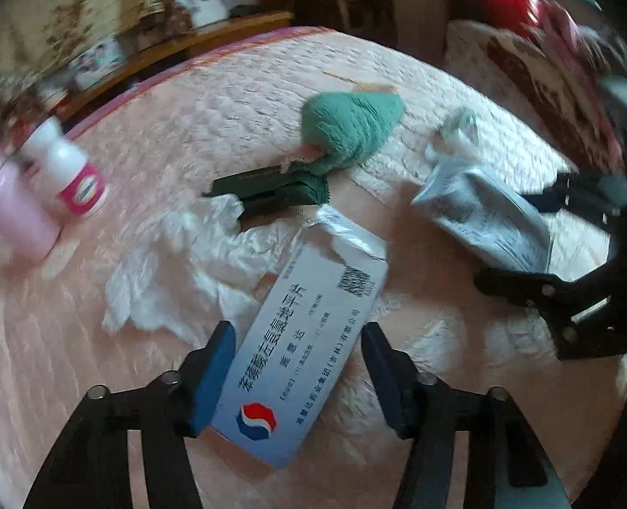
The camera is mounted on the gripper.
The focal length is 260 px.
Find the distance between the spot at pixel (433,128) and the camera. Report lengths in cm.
21 cm
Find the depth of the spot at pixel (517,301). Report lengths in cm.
11 cm
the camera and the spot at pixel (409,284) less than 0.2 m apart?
yes
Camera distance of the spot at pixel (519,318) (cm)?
12 cm
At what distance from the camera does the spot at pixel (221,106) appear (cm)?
25 cm
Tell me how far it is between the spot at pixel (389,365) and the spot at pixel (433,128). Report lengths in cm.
22 cm
